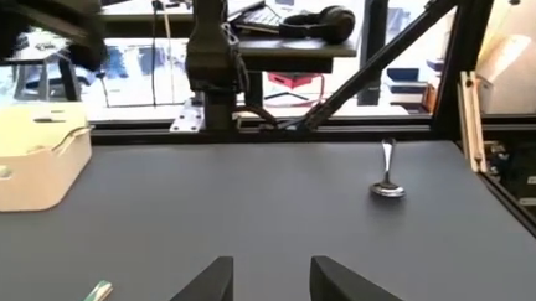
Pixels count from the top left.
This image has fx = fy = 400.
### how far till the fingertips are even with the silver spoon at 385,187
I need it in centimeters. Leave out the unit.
38.7

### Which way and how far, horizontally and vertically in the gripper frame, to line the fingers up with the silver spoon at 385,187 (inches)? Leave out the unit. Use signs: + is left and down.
-7.1, 4.0

